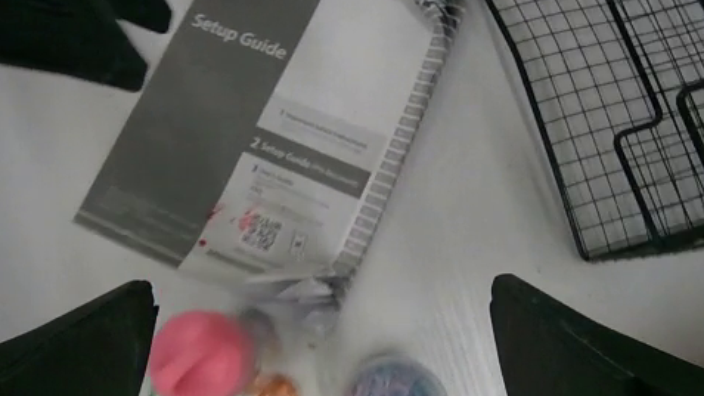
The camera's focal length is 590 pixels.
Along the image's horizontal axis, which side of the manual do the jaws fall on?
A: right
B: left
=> A
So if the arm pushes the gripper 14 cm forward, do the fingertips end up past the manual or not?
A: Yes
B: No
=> B
